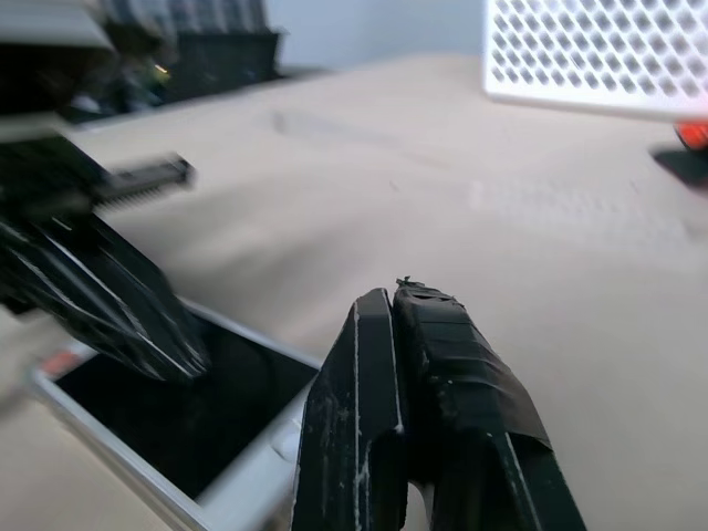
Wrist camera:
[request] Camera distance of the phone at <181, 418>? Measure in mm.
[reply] 113
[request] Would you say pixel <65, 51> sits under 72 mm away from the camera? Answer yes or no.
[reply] no
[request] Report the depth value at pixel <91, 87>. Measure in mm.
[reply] 134
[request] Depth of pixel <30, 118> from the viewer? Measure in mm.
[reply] 134
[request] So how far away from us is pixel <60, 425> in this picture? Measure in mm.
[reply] 126
